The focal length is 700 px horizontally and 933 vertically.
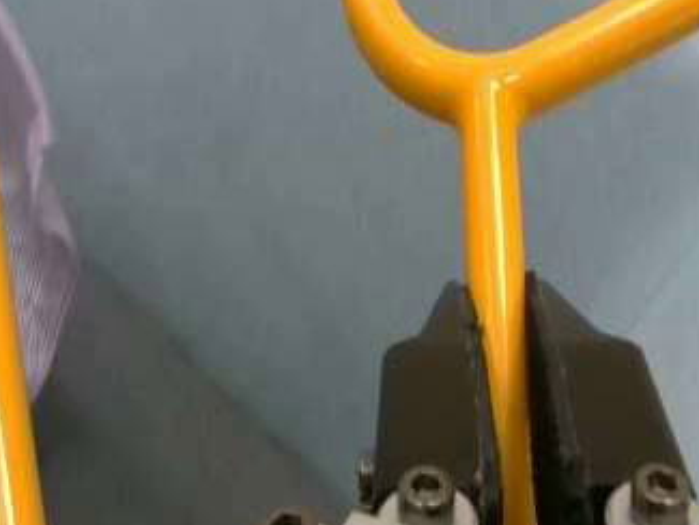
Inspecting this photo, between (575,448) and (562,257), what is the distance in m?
0.392

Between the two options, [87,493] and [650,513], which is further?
[87,493]

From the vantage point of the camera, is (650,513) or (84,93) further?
(84,93)

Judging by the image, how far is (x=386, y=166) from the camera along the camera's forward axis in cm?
50.3

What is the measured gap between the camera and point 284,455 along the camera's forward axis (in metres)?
0.549

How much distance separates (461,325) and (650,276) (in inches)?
14.47

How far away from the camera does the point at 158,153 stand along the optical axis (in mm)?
567

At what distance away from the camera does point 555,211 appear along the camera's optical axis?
1.524ft

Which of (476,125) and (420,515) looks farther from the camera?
(476,125)

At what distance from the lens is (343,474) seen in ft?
1.839

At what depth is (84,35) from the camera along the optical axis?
0.570 m

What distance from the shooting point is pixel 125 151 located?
1.890 feet

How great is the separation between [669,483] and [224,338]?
51.0 cm

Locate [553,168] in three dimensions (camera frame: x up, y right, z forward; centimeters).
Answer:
(4.7, 13.8, 46.1)

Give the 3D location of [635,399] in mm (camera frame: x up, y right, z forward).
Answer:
(-15, 43, 99)

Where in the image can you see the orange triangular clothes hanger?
(489, 183)

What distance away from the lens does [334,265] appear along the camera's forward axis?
531mm

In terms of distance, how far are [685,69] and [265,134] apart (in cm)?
29.2
